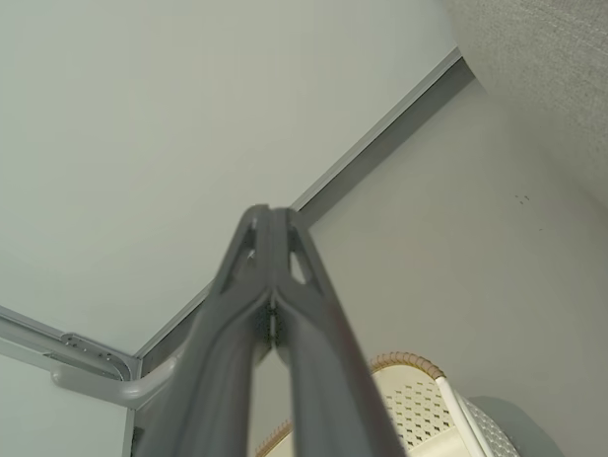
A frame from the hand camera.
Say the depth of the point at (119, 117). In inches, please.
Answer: 28.6 in.
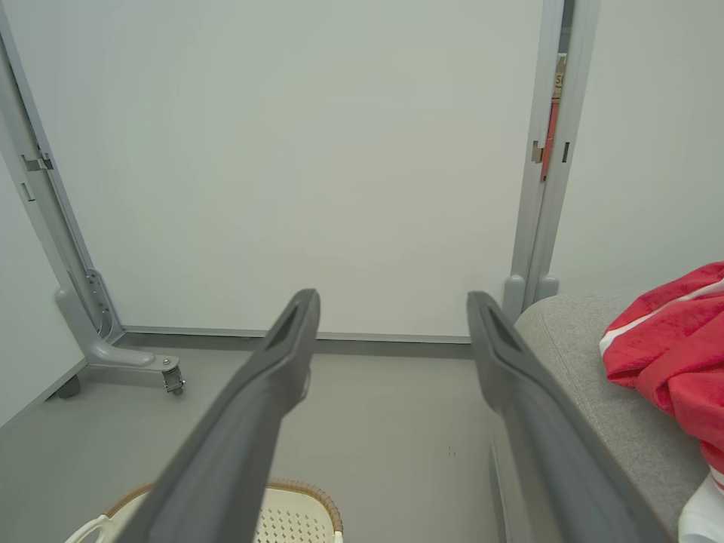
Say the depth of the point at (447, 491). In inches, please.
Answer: 23.3 in.
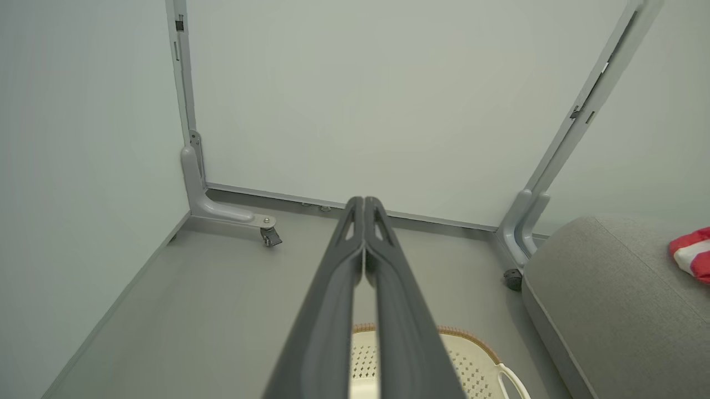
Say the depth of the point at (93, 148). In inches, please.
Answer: 14.4 in.
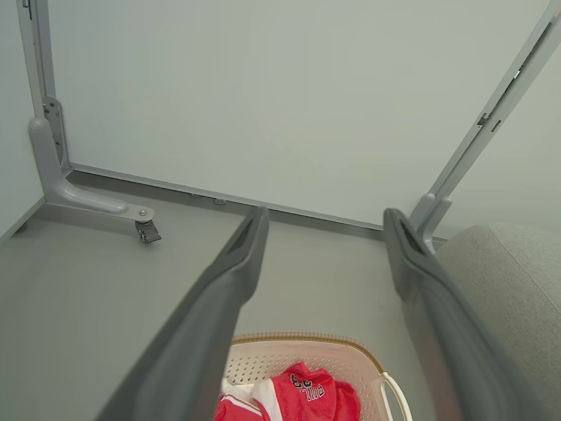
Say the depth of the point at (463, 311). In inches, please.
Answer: 2.4 in.
